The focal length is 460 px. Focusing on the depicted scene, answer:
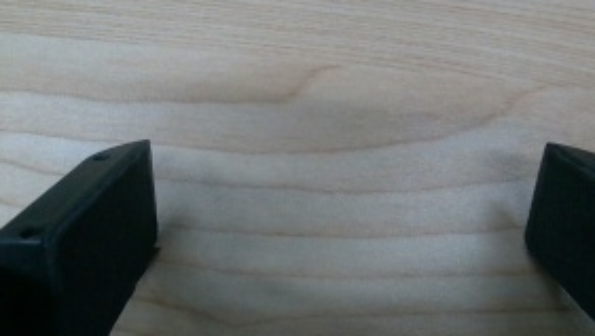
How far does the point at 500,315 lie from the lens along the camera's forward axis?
0.314 ft

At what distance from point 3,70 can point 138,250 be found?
0.245ft

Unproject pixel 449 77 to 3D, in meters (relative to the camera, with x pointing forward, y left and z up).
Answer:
(0.120, -0.040, 0.024)

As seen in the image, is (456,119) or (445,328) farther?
(456,119)

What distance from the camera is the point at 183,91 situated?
118mm

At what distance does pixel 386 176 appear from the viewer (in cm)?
10.8

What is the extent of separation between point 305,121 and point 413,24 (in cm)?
4.4

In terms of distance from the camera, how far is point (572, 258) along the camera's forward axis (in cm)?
7.9

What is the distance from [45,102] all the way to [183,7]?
0.046 meters

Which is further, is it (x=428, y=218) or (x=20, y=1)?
(x=20, y=1)

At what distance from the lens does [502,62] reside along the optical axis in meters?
0.123

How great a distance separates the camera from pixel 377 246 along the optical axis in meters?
0.102

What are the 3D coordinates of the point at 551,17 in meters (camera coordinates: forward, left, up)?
(0.129, -0.073, 0.043)

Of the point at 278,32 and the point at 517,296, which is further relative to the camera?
the point at 278,32

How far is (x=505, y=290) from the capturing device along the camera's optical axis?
0.321 ft

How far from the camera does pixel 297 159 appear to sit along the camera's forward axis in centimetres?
11.0

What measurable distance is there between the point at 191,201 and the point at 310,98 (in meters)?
0.039

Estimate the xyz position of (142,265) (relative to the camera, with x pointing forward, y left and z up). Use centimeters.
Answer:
(9.4, 3.1, -2.0)

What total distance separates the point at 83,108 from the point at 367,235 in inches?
3.05

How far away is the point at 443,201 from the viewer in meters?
0.106

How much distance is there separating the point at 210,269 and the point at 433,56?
80 mm
